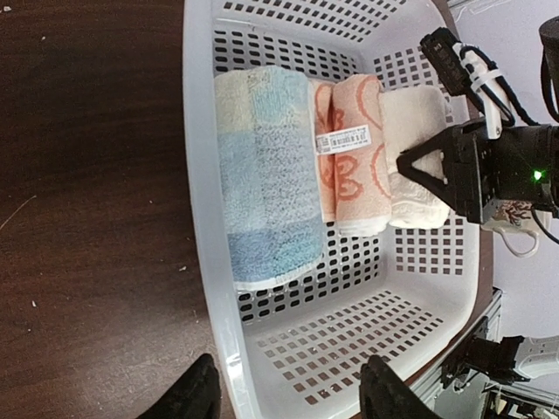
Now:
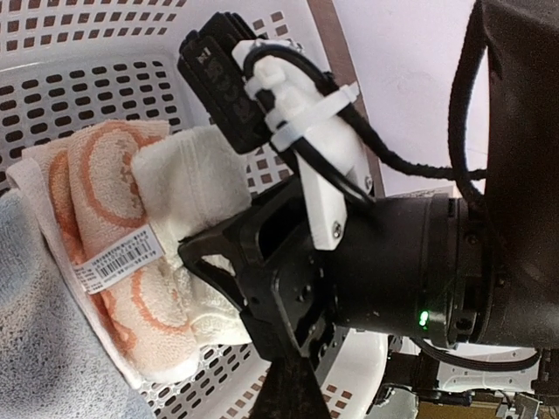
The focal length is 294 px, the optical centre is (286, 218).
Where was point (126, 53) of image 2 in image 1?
[338, 47]
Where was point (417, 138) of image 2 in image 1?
hidden
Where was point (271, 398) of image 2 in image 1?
on the gripper
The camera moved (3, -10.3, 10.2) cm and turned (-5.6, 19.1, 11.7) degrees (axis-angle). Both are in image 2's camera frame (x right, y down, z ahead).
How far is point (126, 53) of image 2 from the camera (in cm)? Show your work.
Match in image 1: (338, 47)
Lens distortion: too large to triangulate
Estimated depth: about 15.5 cm
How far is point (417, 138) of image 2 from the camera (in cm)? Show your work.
Match in image 1: hidden, so can't triangulate
Estimated depth: about 51.7 cm
